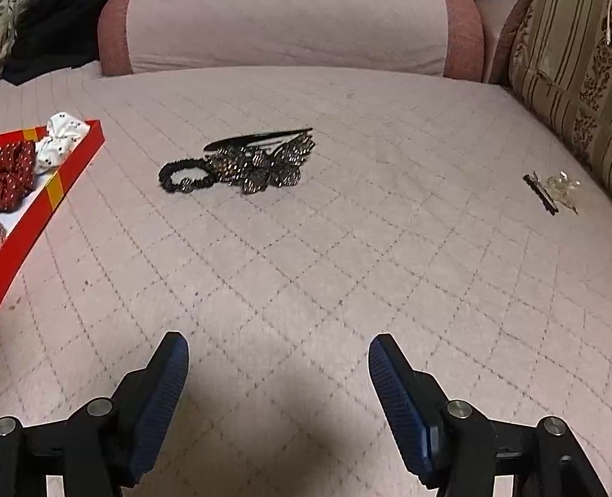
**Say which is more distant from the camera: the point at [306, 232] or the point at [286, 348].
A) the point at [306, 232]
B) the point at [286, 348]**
A

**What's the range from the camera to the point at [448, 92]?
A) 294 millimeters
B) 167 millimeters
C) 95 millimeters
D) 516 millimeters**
D

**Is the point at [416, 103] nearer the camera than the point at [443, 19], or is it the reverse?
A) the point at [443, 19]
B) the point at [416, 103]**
B

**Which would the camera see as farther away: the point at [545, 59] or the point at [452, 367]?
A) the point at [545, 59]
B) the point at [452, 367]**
A

